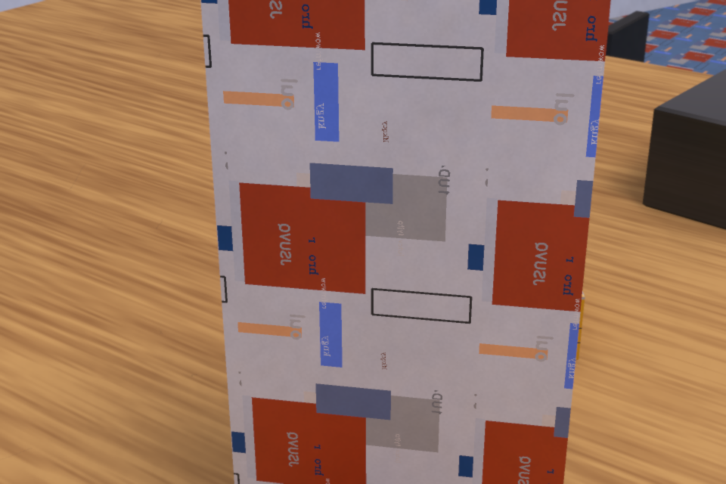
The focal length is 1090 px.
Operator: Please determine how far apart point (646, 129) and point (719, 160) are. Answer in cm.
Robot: 13.3 centimetres
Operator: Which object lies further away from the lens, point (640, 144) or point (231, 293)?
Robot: point (640, 144)
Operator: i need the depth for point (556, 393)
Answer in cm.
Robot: 25.9 centimetres
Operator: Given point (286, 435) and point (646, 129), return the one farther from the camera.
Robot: point (646, 129)
